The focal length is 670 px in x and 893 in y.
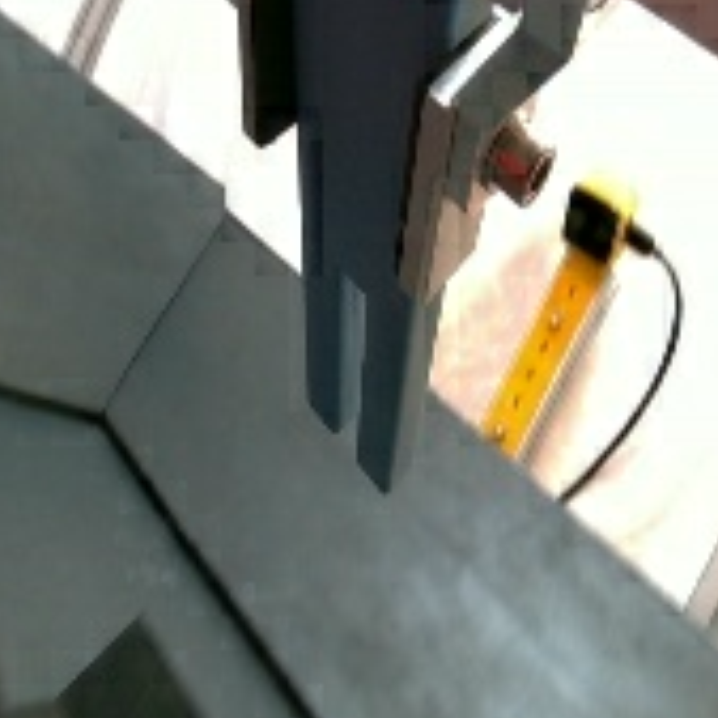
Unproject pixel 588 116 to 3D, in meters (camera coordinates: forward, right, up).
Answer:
(0.615, 0.209, 0.166)

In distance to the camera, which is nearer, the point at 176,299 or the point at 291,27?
the point at 291,27

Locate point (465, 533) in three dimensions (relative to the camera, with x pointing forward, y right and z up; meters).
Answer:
(0.443, 0.068, -0.084)

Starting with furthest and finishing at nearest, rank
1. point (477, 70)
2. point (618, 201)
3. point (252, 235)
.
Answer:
point (252, 235) > point (618, 201) > point (477, 70)

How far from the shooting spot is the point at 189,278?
0.582m

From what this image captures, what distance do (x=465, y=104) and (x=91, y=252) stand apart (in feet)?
1.462

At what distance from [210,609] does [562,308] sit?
1.062ft

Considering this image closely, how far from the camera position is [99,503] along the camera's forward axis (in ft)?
1.341

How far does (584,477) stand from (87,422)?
390 mm

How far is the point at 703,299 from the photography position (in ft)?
1.763

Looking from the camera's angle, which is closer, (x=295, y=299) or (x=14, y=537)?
(x=14, y=537)

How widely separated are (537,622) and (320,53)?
33.8 cm

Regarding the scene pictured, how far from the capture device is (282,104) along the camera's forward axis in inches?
5.87

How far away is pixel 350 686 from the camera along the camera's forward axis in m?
0.379

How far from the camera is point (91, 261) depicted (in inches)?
19.41

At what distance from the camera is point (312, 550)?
0.428 meters

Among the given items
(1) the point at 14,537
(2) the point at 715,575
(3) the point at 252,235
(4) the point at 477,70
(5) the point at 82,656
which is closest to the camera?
(4) the point at 477,70

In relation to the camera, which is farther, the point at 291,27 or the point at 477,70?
the point at 291,27

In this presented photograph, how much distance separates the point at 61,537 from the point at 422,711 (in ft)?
0.688

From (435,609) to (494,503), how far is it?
7.8 centimetres

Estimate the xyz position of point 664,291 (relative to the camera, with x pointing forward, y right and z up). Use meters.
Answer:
(0.559, 0.249, 0.042)

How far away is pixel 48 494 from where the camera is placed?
0.377 meters

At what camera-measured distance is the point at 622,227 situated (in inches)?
19.84
